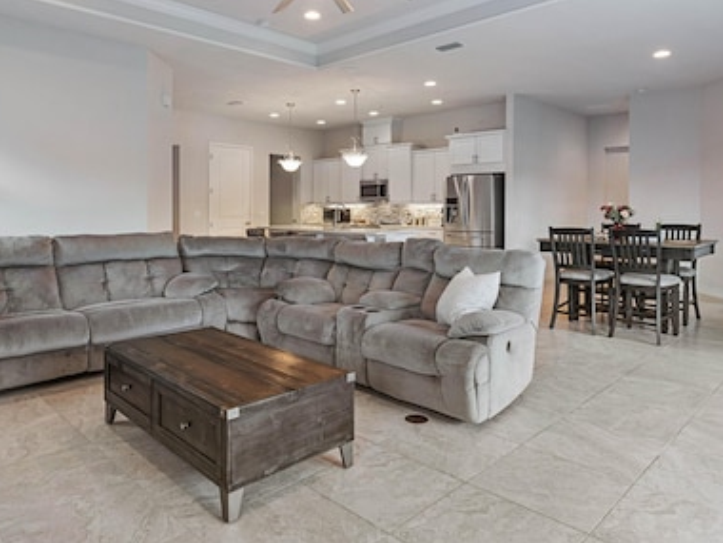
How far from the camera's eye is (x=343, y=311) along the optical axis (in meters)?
3.79

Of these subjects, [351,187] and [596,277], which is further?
[351,187]

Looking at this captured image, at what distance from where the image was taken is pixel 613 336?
5.24 m

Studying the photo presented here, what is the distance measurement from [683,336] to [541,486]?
3.59 m

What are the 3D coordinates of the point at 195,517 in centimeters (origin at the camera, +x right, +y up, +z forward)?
(-67, -97, 222)

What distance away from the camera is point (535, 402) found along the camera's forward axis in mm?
3542

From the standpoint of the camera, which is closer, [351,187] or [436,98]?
[436,98]

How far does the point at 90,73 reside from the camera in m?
4.87

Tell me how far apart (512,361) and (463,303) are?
17.2 inches

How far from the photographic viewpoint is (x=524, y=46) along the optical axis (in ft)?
17.4

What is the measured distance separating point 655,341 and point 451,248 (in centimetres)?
235

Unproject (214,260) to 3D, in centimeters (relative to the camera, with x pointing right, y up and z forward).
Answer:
(-140, 12, 501)

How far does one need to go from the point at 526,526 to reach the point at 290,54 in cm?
509

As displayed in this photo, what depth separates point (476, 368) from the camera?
3.04 meters

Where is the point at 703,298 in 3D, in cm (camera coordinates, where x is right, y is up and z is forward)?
(445, -31, 746)

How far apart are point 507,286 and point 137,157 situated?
12.6 ft

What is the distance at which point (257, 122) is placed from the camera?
947 cm

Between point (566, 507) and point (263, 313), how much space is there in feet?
8.77

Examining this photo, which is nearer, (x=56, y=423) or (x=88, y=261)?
(x=56, y=423)

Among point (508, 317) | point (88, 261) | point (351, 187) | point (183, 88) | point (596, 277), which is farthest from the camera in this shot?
point (351, 187)

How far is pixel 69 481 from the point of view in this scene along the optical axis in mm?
2458

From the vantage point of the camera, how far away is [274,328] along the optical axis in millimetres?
4263

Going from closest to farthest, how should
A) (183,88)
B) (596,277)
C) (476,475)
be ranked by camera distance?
(476,475) < (596,277) < (183,88)
